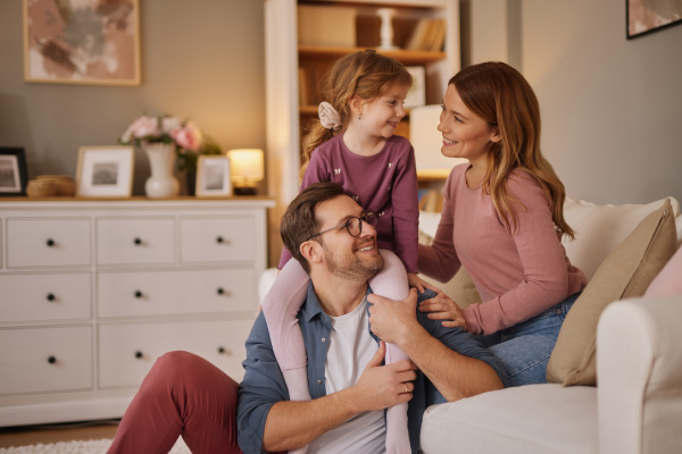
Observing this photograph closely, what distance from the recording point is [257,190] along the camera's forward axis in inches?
146

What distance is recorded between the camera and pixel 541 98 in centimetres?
320

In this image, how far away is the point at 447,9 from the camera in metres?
3.66

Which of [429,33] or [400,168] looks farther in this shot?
[429,33]

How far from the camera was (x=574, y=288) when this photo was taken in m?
1.74

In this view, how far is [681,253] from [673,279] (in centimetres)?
8

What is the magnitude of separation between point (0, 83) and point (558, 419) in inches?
132

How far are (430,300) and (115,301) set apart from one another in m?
1.94

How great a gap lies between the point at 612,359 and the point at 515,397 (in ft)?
1.18

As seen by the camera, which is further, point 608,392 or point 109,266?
point 109,266

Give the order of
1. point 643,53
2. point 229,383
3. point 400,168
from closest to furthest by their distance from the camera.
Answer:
1. point 229,383
2. point 400,168
3. point 643,53

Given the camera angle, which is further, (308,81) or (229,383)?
(308,81)

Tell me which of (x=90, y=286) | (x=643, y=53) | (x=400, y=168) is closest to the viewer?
(x=400, y=168)

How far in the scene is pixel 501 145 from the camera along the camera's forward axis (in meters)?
1.81

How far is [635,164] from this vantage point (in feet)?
8.53

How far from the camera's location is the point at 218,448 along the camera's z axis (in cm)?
150

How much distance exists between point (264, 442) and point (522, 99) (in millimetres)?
1084

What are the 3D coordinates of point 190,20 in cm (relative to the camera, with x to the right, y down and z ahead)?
(-86, -118, 375)

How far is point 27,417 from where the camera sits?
2.98 meters

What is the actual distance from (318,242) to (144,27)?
258 centimetres

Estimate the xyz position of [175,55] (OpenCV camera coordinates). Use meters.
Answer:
(-0.95, -0.98, 3.74)

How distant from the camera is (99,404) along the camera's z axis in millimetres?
3057

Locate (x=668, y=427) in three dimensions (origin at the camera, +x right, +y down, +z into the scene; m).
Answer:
(0.53, 0.32, 1.05)
